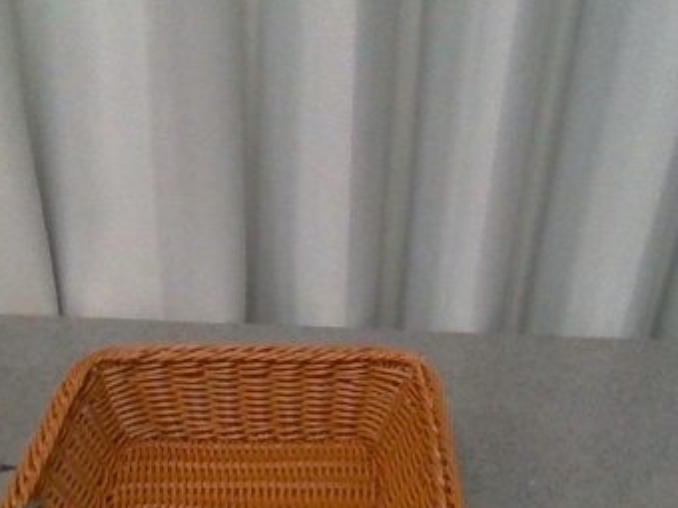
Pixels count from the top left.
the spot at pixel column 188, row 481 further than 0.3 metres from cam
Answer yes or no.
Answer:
Yes.
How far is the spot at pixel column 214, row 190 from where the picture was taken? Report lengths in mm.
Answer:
About 667 millimetres.
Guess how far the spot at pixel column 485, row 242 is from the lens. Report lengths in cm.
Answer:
About 69.3 centimetres.
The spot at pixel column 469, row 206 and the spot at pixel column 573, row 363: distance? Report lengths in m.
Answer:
About 0.160 metres.
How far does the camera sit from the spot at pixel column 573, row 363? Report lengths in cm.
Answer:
About 68.0 centimetres.
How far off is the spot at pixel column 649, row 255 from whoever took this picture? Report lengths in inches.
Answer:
About 27.3 inches.
